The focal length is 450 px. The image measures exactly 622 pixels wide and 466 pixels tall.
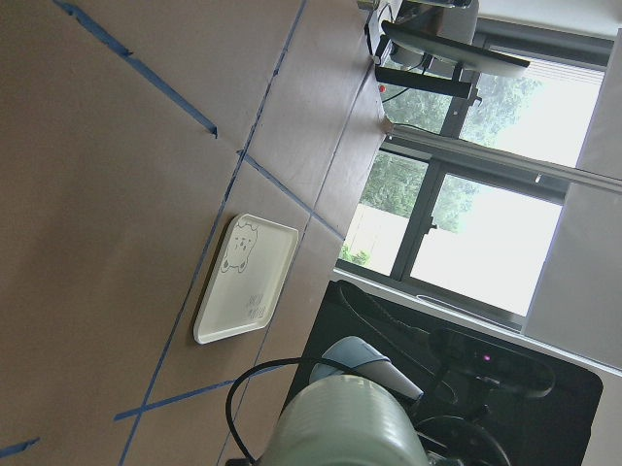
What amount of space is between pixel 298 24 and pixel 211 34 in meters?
0.229

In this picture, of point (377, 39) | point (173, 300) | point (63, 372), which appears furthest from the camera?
point (377, 39)

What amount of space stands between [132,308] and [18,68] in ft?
0.994

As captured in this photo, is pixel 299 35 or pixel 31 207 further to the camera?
pixel 299 35

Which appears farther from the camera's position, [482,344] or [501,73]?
[501,73]

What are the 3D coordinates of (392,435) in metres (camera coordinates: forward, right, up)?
(0.152, 0.027, -0.067)

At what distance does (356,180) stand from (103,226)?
95.7 cm

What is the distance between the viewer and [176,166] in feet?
1.767

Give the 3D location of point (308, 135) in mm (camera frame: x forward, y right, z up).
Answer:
(887, -6, 197)

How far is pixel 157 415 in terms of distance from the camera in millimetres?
690

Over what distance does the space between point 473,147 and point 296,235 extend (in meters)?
0.733

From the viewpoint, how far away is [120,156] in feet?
1.491

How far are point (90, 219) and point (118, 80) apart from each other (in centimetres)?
13.7

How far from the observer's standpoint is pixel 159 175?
518 millimetres

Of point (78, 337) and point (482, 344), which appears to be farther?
point (78, 337)

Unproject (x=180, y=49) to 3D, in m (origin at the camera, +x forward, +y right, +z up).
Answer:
(0.483, -0.140, 0.200)

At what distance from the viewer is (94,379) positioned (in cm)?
52.6

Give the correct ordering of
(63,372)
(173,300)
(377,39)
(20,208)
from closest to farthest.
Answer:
1. (20,208)
2. (63,372)
3. (173,300)
4. (377,39)

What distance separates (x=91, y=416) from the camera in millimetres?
542

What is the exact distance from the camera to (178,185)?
1.821ft

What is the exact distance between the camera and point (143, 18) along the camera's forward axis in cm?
42.4

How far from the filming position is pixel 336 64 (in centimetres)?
90.5

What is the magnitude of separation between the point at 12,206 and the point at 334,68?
2.240 feet
